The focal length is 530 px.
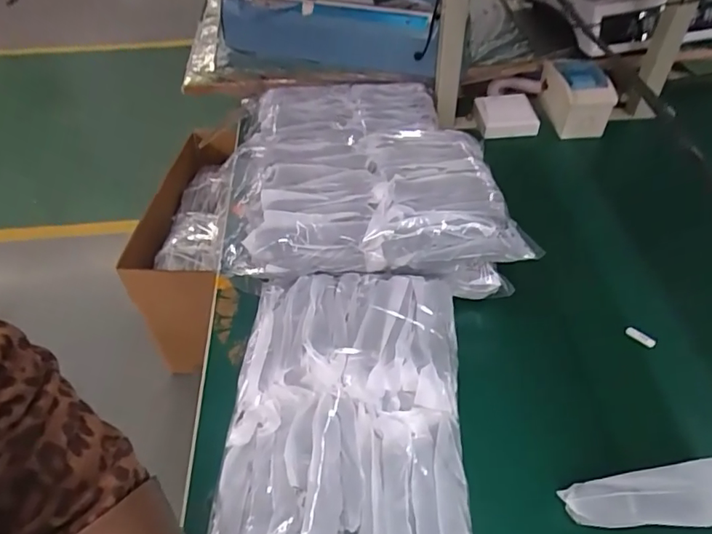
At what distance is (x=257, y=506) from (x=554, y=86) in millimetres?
742

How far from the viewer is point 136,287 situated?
3.855 feet

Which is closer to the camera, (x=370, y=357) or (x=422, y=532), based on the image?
(x=422, y=532)

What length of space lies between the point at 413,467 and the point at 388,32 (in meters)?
0.643

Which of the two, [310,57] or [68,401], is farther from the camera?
[310,57]

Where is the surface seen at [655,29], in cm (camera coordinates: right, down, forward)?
(44.5, -35.3, 77.6)

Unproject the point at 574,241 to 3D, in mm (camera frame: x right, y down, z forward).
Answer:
(310, -37, 743)

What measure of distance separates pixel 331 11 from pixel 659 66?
0.516 m

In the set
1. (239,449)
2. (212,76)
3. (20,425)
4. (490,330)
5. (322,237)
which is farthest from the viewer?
(212,76)

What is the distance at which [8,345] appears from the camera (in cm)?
31.5

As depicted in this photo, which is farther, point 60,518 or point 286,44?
point 286,44

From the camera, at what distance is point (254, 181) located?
0.598m

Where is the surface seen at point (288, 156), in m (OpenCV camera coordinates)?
(-0.078, -0.127, 0.605)

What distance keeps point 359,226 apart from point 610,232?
40.0 cm

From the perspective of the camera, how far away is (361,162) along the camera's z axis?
593mm

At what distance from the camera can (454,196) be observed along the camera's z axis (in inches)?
21.92

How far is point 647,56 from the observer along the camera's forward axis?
813 millimetres

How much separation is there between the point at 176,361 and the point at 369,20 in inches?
37.48

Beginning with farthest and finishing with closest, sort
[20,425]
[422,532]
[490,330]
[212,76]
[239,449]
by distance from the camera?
[212,76] > [490,330] > [239,449] > [422,532] > [20,425]

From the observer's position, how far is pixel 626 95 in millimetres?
864

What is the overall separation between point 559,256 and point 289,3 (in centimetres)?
57.3

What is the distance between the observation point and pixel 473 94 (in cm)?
87.9

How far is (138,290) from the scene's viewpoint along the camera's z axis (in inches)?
46.65
